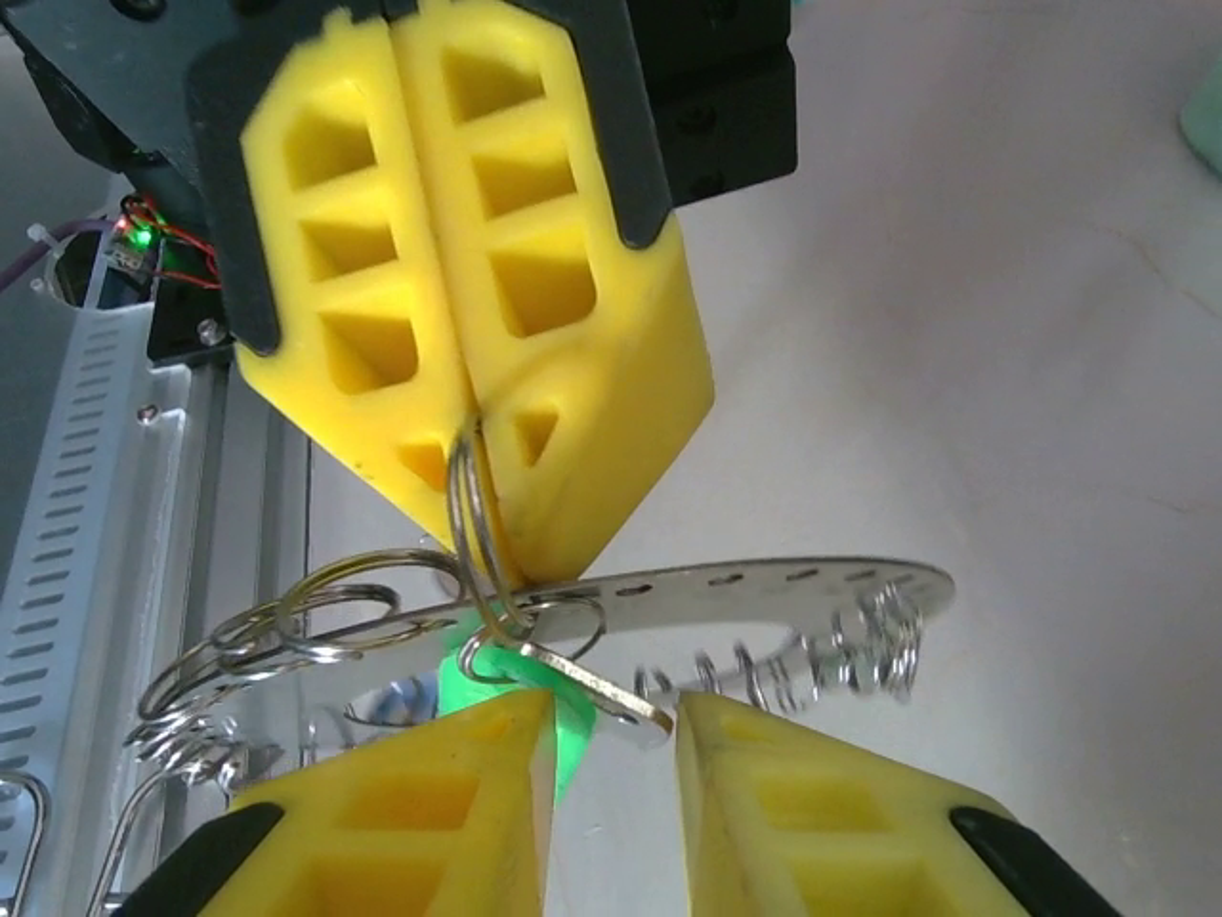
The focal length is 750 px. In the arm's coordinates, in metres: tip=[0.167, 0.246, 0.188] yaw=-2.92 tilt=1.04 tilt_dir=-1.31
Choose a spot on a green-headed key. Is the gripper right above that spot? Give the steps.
Green-headed key: pixel (501, 665)
Where the gripper would land: (649, 857)
Offset right in the picture ≈ -0.015 m
Offset up in the picture ≈ 0.006 m
Picture right, in the arm's axes = (cos(yaw), sin(yaw)) = (cos(-2.92), sin(-2.92)) = (-0.976, -0.220)
Picture up, in the arm's axes = (-sin(yaw), cos(yaw)) = (0.220, -0.976)
Move = offset right × picture right + offset up × picture up = -0.015 × (-0.976, -0.220) + 0.006 × (0.220, -0.976) = (0.016, -0.003) m
New position = tip + move = (0.167, 0.246) + (0.016, -0.003) = (0.183, 0.243) m
Length of the move = √(0.016² + (-0.003)²) = 0.016 m
Lined up (within 0.02 m)? 0.016 < 0.02, so yes
